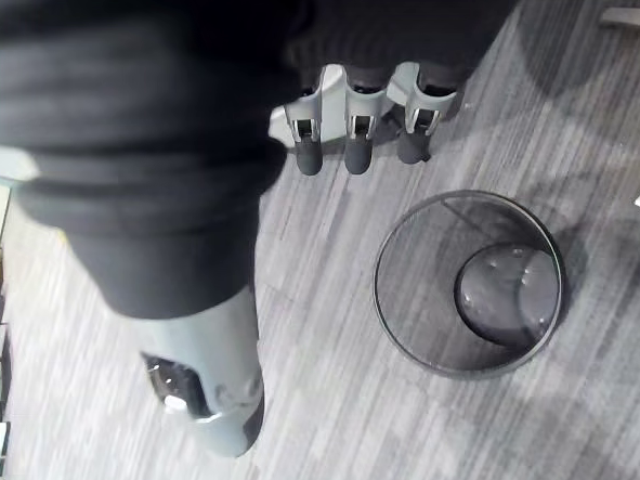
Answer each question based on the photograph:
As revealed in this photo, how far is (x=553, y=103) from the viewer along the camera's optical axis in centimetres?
55.8

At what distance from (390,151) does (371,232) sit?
0.19 meters

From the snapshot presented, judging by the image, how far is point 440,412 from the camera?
0.57 metres

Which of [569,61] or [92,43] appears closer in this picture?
[92,43]

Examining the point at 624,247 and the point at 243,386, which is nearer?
the point at 243,386

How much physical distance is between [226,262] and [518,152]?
2.160 ft

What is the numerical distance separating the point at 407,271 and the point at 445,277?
101 mm

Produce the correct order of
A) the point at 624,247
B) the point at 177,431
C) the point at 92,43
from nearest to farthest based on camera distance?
the point at 92,43 → the point at 624,247 → the point at 177,431

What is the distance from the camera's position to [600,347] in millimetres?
453

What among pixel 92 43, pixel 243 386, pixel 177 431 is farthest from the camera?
pixel 177 431

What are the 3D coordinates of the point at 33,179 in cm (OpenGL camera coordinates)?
(-4.0, 0.8, -4.5)

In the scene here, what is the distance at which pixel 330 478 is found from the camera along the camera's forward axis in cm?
67.9

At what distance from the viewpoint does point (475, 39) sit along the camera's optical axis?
6.8cm

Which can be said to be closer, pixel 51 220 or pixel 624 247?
pixel 51 220

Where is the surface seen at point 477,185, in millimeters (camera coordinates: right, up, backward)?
(292, 101, -613)

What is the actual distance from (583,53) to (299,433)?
3.056 feet

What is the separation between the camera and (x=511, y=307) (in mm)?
517

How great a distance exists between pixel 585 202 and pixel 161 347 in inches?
24.69

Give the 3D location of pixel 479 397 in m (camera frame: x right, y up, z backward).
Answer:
(0.266, -0.262, -0.537)

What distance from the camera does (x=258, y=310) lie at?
3.165 feet

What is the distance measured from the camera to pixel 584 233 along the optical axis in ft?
1.62

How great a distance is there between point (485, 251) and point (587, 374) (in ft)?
0.72

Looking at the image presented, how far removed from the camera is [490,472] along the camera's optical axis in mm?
502
